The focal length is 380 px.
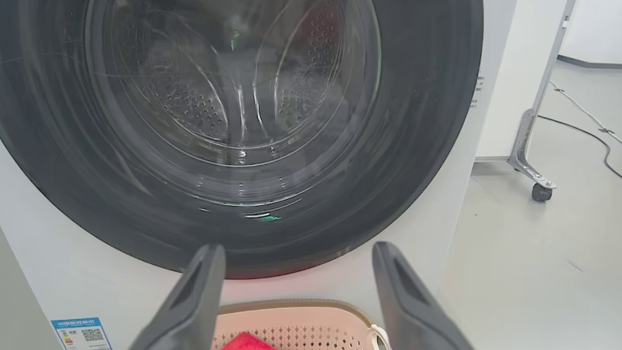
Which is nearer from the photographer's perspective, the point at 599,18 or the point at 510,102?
the point at 510,102

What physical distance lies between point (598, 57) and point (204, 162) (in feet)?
10.62

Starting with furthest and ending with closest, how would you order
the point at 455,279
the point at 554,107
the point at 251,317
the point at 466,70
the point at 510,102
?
the point at 554,107 > the point at 510,102 > the point at 455,279 > the point at 251,317 > the point at 466,70

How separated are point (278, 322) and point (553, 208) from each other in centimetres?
92.1

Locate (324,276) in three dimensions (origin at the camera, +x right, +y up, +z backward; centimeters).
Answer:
(1.9, -14.2, -51.7)

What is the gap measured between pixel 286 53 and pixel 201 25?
0.09 m

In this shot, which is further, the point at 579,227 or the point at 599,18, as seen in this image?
the point at 599,18

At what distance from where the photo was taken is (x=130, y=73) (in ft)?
1.26

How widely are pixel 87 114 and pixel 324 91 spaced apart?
0.819 ft

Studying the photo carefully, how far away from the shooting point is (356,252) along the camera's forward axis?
1.662 feet

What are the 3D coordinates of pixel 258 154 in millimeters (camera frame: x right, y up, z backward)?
(-64, 24, -461)

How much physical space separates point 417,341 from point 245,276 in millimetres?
404

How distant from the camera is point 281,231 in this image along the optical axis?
16.77 inches

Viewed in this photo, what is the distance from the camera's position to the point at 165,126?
42.5cm

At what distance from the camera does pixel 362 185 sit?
1.375 feet

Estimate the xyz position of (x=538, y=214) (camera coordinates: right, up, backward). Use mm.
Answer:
(621, -109, -1042)

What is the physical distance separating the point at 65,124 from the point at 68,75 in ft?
0.15

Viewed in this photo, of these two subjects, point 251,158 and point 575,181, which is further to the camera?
point 575,181

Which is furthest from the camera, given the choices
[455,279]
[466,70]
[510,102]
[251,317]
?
[510,102]

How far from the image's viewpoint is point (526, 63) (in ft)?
3.46

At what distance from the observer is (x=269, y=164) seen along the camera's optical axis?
464 mm

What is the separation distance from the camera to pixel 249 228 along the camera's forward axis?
0.42m

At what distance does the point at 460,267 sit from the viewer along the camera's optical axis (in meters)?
0.83
